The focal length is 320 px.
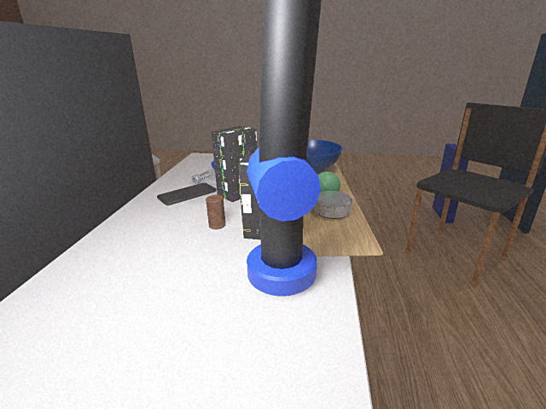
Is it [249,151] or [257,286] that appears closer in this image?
[257,286]

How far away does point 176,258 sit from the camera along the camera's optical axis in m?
0.58

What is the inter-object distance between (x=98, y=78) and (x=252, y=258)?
0.77 m

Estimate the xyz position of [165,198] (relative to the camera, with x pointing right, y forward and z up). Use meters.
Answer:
(-0.270, 0.805, 0.016)

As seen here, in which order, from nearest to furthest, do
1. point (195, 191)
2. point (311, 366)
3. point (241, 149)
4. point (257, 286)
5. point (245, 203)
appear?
point (311, 366)
point (257, 286)
point (245, 203)
point (241, 149)
point (195, 191)

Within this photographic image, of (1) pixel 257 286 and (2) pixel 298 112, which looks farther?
(1) pixel 257 286

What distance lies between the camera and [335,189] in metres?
0.77

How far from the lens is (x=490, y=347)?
133.2 cm

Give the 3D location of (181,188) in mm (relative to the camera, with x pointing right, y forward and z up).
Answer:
(-245, 860, 42)

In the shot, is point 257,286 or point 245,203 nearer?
point 257,286

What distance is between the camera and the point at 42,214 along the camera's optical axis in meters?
0.75

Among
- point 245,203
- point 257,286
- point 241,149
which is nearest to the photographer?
point 257,286

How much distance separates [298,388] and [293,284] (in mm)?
148

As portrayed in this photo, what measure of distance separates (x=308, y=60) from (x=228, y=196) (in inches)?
18.67

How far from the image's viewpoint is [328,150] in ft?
3.37

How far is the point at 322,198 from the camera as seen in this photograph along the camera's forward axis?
0.72 meters

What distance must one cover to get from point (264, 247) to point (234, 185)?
0.33 m

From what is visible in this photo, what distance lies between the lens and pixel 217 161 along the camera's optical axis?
78.0 cm

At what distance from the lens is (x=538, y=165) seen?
1635mm

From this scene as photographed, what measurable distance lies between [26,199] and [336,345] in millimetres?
717

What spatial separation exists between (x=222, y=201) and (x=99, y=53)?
2.105 ft

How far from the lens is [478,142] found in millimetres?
1830

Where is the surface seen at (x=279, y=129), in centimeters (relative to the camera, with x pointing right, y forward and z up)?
(0.8, 39.8, 9.2)
